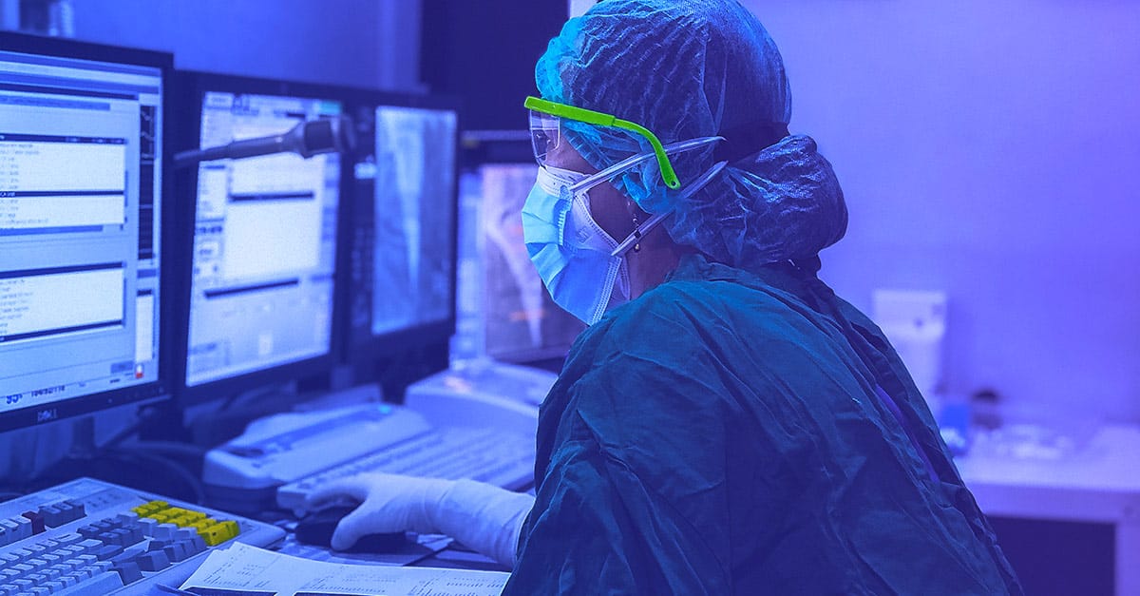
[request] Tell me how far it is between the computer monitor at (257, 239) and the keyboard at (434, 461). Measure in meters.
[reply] 0.30 meters.
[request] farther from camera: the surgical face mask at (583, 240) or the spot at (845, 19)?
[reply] The spot at (845, 19).
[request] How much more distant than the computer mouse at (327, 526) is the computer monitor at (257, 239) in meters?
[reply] 0.24 meters.
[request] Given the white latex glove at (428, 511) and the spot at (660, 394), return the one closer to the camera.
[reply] The spot at (660, 394).
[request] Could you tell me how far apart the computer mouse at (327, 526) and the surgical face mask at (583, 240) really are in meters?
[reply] 0.36 meters.
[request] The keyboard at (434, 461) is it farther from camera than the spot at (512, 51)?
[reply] No.
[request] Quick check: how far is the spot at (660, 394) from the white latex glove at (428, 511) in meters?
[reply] 0.38 meters.
